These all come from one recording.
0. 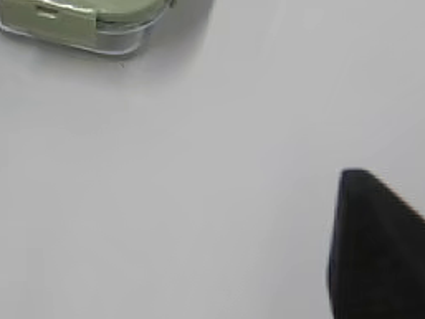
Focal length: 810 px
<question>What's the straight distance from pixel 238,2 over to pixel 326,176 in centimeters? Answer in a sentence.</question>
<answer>The actual distance between pixel 238,2 and pixel 326,176 is close to 10.9 centimeters.</answer>
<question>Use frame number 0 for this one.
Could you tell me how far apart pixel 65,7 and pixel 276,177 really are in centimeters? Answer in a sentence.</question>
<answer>Going straight from pixel 65,7 to pixel 276,177 covers 12.5 centimeters.</answer>
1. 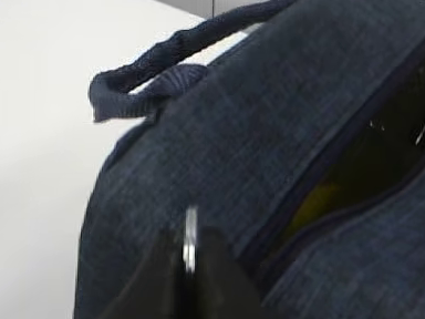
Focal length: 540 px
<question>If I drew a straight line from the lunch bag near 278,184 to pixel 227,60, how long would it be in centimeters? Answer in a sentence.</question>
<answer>The distance separating the lunch bag near 278,184 and pixel 227,60 is roughly 4.3 centimeters.</answer>
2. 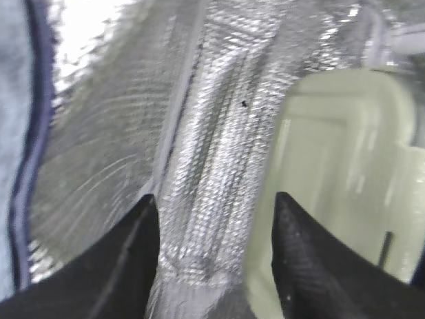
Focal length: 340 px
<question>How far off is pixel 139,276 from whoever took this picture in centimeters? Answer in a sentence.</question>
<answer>The photo places pixel 139,276 at a depth of 9.7 centimeters.</answer>
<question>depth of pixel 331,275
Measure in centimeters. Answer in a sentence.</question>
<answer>Pixel 331,275 has a depth from the camera of 7.3 centimeters.</answer>
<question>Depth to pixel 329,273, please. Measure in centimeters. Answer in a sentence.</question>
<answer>In camera coordinates, pixel 329,273 has a depth of 7.4 centimeters.</answer>
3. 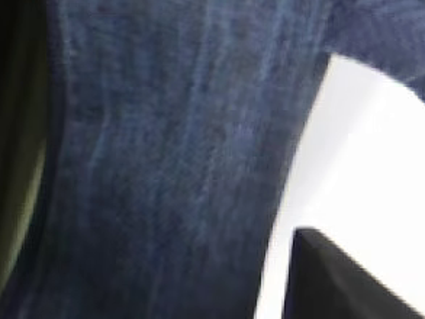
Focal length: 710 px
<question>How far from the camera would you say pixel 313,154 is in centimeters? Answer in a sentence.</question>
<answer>The scene depth at pixel 313,154 is 28.6 centimeters.</answer>
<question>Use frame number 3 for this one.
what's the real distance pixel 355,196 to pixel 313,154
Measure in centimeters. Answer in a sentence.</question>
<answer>The straight-line distance between pixel 355,196 and pixel 313,154 is 2.3 centimeters.</answer>
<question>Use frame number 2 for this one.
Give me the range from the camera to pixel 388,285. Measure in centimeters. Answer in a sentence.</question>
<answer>In camera coordinates, pixel 388,285 has a depth of 6.9 centimeters.</answer>
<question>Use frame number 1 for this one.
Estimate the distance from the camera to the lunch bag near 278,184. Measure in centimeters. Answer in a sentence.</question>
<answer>From the lens, the lunch bag near 278,184 is about 14.9 centimeters away.</answer>
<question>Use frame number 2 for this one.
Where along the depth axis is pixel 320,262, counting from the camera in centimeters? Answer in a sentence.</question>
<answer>The distance from the camera to pixel 320,262 is 7.9 centimeters.</answer>
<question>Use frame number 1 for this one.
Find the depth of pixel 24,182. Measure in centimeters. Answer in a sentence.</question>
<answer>Pixel 24,182 lies at roughly 44.7 centimeters from the camera.</answer>
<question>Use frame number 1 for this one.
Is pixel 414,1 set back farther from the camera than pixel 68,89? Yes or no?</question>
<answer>No.</answer>
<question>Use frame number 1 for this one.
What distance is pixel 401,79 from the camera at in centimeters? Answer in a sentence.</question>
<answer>Pixel 401,79 has a depth from the camera of 18.2 centimeters.</answer>
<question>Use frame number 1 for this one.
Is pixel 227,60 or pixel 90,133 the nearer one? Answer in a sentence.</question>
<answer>Of pixel 90,133 and pixel 227,60, the one nearer the lens is pixel 227,60.</answer>
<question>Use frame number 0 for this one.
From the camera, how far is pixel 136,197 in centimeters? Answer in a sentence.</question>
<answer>The distance from the camera to pixel 136,197 is 37.2 centimeters.</answer>
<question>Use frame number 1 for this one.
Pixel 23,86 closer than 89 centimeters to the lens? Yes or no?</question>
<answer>Yes.</answer>
